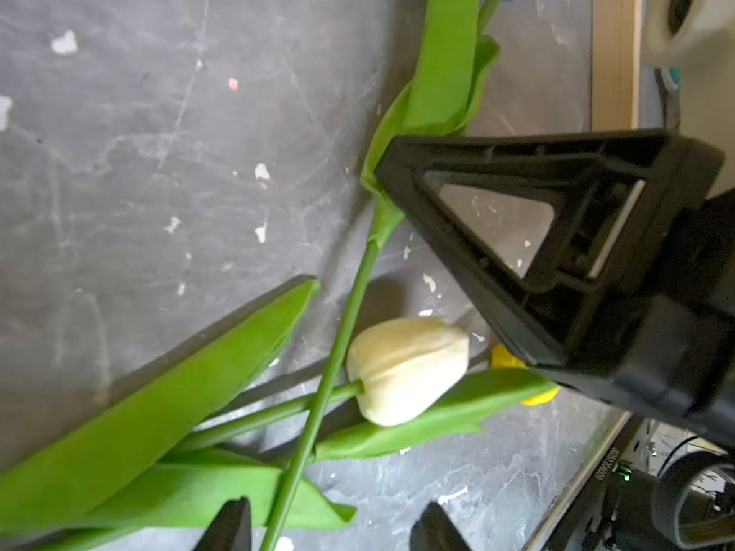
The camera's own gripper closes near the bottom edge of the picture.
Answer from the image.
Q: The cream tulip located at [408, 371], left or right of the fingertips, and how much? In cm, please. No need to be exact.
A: Estimate: 3 centimeters right.
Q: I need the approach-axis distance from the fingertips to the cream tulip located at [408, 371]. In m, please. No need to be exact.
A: About 0.06 meters.
